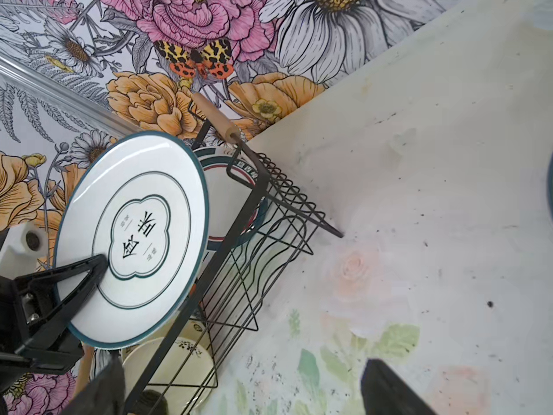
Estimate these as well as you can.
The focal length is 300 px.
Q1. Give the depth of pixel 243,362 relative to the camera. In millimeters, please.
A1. Pixel 243,362 sits about 462 millimeters away.

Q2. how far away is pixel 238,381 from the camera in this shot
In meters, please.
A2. About 0.455 meters.

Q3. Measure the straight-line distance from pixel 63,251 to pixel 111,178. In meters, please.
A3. roughly 0.083 meters

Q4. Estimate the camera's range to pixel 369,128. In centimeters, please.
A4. 44.0 centimeters from the camera.

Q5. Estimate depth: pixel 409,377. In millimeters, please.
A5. About 282 millimeters.

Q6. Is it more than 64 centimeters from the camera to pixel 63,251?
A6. no

